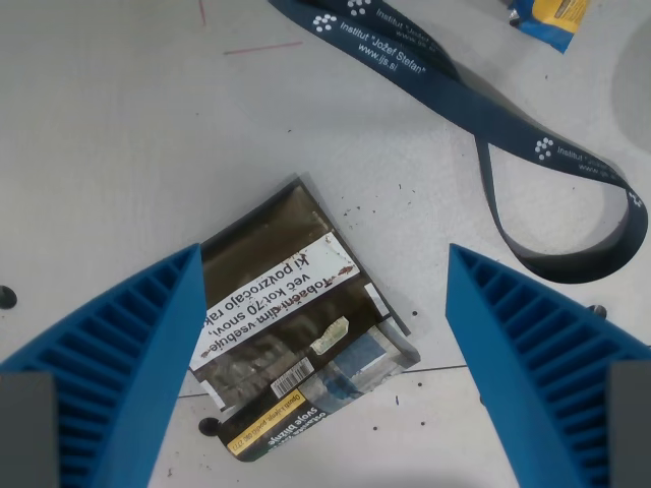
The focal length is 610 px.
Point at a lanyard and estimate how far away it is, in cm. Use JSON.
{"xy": [478, 112], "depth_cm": 35.0}
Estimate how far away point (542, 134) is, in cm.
36.5
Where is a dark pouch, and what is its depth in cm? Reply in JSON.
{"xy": [295, 336], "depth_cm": 41.7}
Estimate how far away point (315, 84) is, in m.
0.36
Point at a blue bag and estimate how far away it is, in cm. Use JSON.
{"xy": [551, 18], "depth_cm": 31.9}
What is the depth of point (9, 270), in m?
0.41
